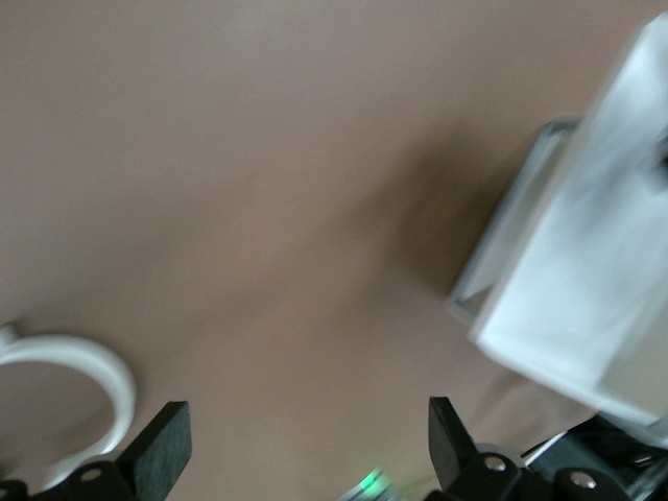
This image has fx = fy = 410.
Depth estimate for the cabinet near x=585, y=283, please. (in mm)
Approximately 352 mm.
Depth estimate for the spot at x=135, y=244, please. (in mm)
Approximately 401 mm.
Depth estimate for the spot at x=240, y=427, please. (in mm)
Approximately 514 mm.
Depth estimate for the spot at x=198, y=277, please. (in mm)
Approximately 434 mm.
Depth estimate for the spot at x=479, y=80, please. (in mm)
Approximately 472 mm.
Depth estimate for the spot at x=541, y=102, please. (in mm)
Approximately 510 mm.
